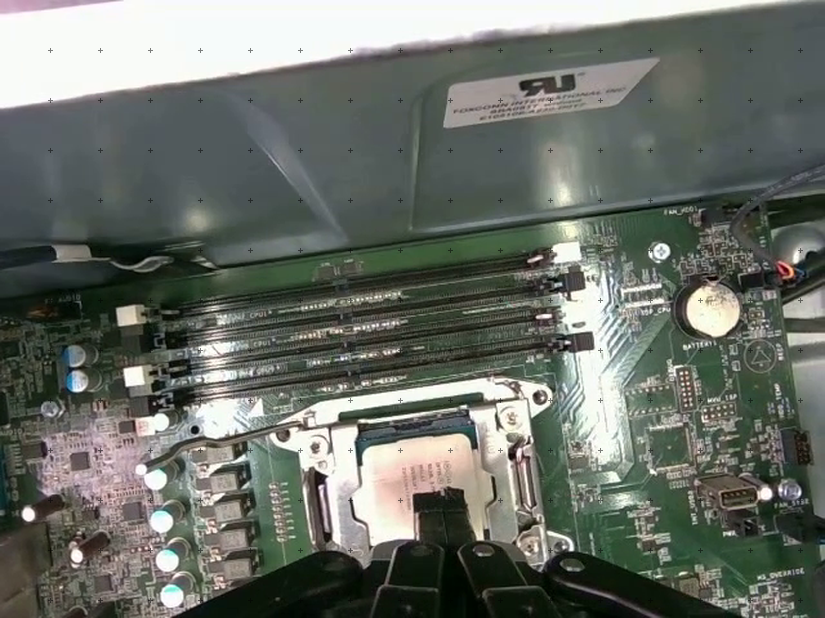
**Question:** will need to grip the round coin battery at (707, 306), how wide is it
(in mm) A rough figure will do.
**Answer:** 24

